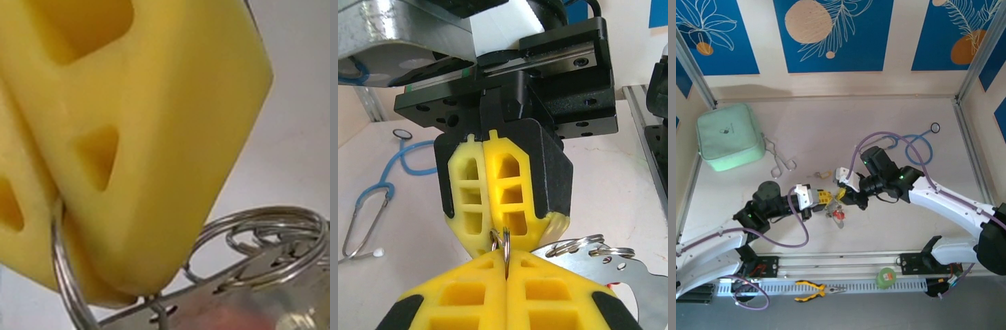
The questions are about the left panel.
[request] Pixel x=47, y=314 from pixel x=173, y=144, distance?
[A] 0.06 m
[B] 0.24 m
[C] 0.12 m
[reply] [B]
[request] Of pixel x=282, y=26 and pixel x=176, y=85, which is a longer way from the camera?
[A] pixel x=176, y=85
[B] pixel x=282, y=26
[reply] [B]
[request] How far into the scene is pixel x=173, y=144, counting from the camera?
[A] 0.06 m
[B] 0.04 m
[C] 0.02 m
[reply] [A]
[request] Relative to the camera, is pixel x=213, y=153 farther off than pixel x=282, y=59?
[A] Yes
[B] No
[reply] [B]
